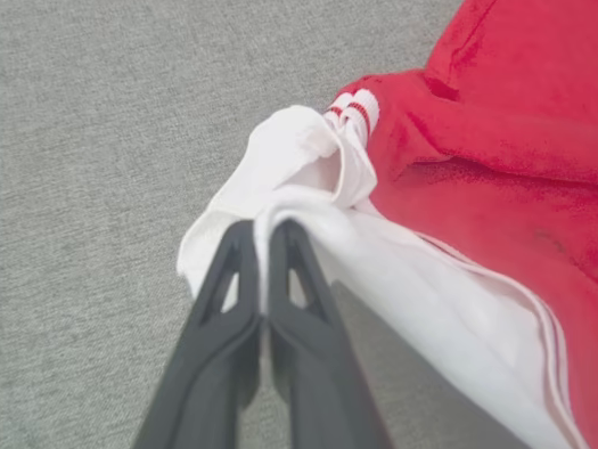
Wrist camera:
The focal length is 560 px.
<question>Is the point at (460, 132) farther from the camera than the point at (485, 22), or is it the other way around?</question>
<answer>The point at (485, 22).</answer>
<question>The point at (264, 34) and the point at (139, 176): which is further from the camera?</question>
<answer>The point at (264, 34).</answer>
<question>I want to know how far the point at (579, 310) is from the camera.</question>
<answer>20.2 centimeters.</answer>
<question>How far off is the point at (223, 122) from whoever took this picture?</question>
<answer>23.8 centimeters.</answer>
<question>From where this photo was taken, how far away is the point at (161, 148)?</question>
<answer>23.0 centimeters.</answer>
